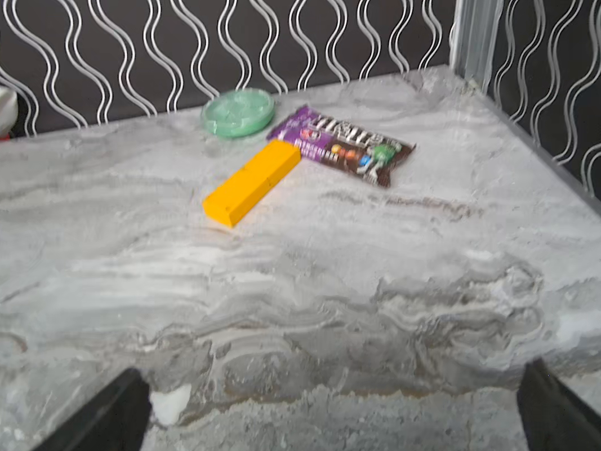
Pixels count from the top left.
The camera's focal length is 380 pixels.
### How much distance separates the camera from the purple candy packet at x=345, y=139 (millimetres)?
~334 millimetres

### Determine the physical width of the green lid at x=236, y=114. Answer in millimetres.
~74 millimetres

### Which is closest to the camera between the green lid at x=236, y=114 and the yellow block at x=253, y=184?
the yellow block

